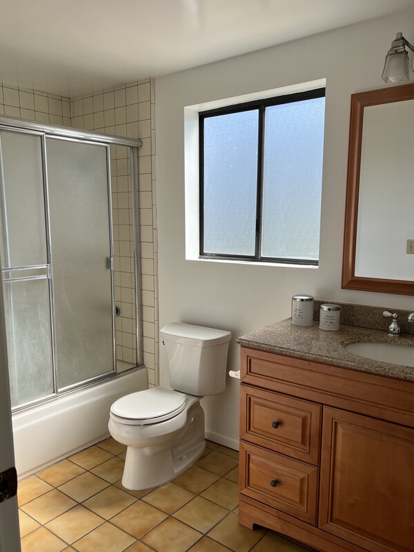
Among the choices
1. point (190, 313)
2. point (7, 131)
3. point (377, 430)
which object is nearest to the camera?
point (377, 430)

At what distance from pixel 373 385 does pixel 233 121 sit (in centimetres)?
179

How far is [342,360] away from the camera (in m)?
1.67

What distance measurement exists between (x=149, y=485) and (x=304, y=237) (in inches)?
61.9

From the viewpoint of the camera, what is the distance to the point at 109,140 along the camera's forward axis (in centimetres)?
278

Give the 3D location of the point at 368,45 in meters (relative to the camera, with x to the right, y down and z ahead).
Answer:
(0.73, -1.03, 2.04)

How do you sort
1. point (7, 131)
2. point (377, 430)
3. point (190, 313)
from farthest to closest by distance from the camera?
point (190, 313), point (7, 131), point (377, 430)

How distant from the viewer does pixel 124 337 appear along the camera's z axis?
312 centimetres

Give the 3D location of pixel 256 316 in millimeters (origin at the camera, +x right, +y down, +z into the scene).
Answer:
(283, 233, 2561)

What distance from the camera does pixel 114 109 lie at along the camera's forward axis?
310cm

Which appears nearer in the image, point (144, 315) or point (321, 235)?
point (321, 235)

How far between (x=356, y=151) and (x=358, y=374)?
3.49 feet

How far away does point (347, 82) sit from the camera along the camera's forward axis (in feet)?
6.97

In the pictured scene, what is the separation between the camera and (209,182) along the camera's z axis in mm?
2882

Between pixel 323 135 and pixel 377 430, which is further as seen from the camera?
pixel 323 135

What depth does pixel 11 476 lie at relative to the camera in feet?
2.85

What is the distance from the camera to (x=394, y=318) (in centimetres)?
201

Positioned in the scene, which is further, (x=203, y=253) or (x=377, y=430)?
(x=203, y=253)

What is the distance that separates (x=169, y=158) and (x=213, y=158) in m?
0.28

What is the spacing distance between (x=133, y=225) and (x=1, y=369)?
89.4 inches

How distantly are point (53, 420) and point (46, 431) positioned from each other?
2.8 inches

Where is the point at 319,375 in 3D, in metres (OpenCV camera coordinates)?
(0.44, 0.39, 1.75)

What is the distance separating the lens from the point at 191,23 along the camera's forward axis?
6.71 feet
